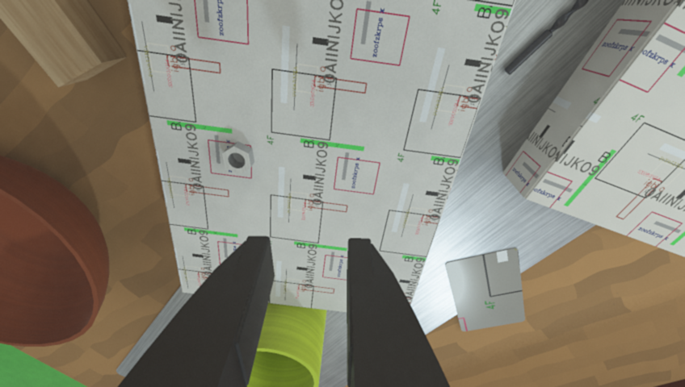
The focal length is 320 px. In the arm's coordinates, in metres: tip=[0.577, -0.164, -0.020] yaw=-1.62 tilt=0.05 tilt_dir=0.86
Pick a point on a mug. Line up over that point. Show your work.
Mug: at (292, 341)
Going straight down, the gripper lands at: (325, 178)
Offset right in the image ≈ -0.018 m
Offset up in the image ≈ -0.104 m
Image right, in the arm's axes = (cos(yaw), sin(yaw)) = (cos(-1.62), sin(-1.62)) = (-0.049, -0.999)
Image up, in the arm's axes = (-sin(yaw), cos(yaw)) = (0.999, -0.049)
Move = offset right × image right + offset up × image up = -0.018 × (-0.049, -0.999) + (-0.104) × (0.999, -0.049) = (-0.103, 0.023) m
Target = tip + move = (0.577, -0.164) + (-0.103, 0.023) = (0.474, -0.141) m
Distance to move = √((-0.103)² + 0.023²) = 0.106 m
Already lined up (within 0.02 m)? 0.106 ≥ 0.02, so no
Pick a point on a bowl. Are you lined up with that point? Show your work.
Bowl: at (43, 264)
Going straight down, the gripper lands at: (325, 178)
Offset right in the image ≈ -0.233 m
Offset up in the image ≈ -0.111 m
Image right, in the arm's axes = (cos(yaw), sin(yaw)) = (cos(-1.62), sin(-1.62)) = (-0.049, -0.999)
Image up, in the arm's axes = (-sin(yaw), cos(yaw)) = (0.999, -0.049)
Move = offset right × image right + offset up × image up = -0.233 × (-0.049, -0.999) + (-0.111) × (0.999, -0.049) = (-0.099, 0.238) m
Target = tip + move = (0.577, -0.164) + (-0.099, 0.238) = (0.478, 0.074) m
Distance to move = √((-0.099)² + 0.238²) = 0.258 m
Lined up (within 0.02 m)? 0.258 ≥ 0.02, so no
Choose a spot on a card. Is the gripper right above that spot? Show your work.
Card: at (487, 289)
Going straight down, the gripper lands at: (325, 178)
Offset right in the image ≈ 0.128 m
Offset up in the image ≈ -0.119 m
Image right, in the arm's axes = (cos(yaw), sin(yaw)) = (cos(-1.62), sin(-1.62)) = (-0.049, -0.999)
Image up, in the arm's axes = (-sin(yaw), cos(yaw)) = (0.999, -0.049)
Move = offset right × image right + offset up × image up = 0.128 × (-0.049, -0.999) + (-0.119) × (0.999, -0.049) = (-0.125, -0.122) m
Target = tip + move = (0.577, -0.164) + (-0.125, -0.122) = (0.452, -0.286) m
Distance to move = √((-0.125)² + (-0.122)²) = 0.175 m
Lined up (within 0.02 m)? 0.175 ≥ 0.02, so no
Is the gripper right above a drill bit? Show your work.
Drill bit: at (544, 38)
Going straight down, the gripper lands at: (325, 178)
Offset right in the image ≈ 0.109 m
Offset up in the image ≈ 0.065 m
Image right, in the arm's axes = (cos(yaw), sin(yaw)) = (cos(-1.62), sin(-1.62)) = (-0.049, -0.999)
Image up, in the arm's axes = (-sin(yaw), cos(yaw)) = (0.999, -0.049)
Move = offset right × image right + offset up × image up = 0.109 × (-0.049, -0.999) + 0.065 × (0.999, -0.049) = (0.060, -0.112) m
Target = tip + move = (0.577, -0.164) + (0.060, -0.112) = (0.637, -0.276) m
Distance to move = √(0.060² + (-0.112)²) = 0.127 m
Lined up (within 0.02 m)? 0.127 ≥ 0.02, so no
